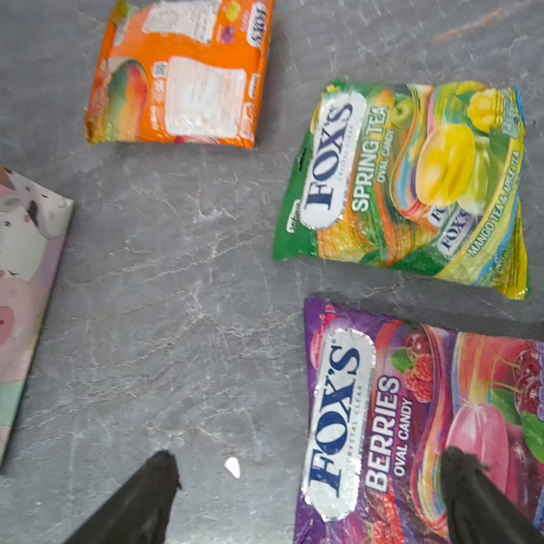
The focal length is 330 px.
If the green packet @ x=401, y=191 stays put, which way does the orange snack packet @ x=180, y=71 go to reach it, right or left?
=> Right.
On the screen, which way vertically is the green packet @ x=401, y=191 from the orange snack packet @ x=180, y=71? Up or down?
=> Down.
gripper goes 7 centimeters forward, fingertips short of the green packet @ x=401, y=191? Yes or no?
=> Yes.
